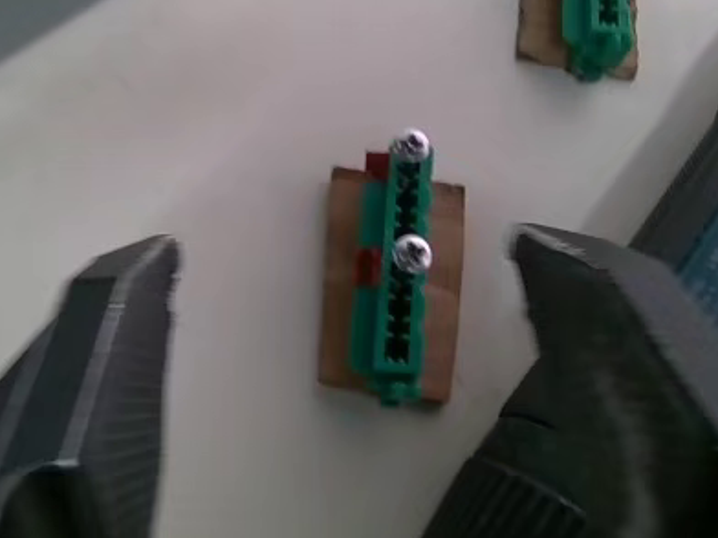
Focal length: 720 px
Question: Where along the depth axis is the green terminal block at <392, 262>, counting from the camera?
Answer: 0.128 metres.

